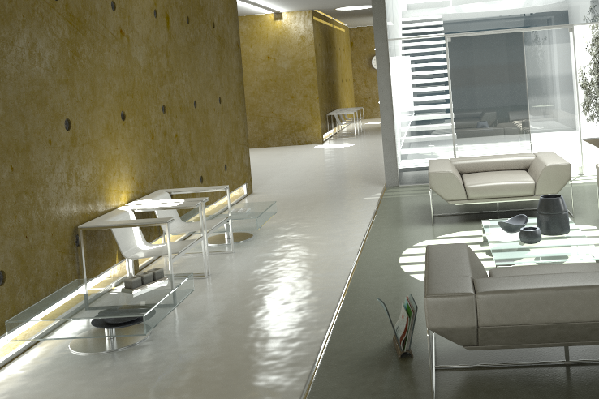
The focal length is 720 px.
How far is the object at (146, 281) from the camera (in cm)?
504.2
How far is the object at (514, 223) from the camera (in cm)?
619.4
